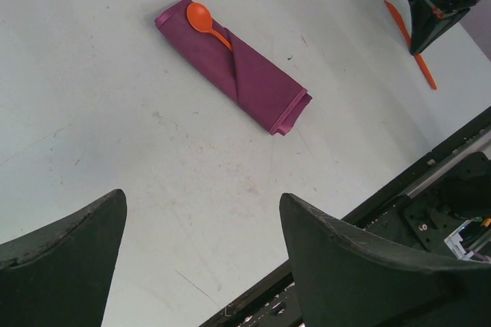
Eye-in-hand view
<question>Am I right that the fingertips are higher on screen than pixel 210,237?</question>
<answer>yes</answer>
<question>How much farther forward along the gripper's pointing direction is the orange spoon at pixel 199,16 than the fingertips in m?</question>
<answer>0.364 m</answer>
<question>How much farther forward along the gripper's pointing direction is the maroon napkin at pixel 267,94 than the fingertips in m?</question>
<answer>0.274 m</answer>
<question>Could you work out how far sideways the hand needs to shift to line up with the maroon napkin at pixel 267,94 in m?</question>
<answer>right 0.096 m</answer>
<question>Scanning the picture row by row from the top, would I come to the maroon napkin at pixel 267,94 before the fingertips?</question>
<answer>yes</answer>
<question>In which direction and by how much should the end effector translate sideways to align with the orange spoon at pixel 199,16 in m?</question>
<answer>left 0.004 m</answer>
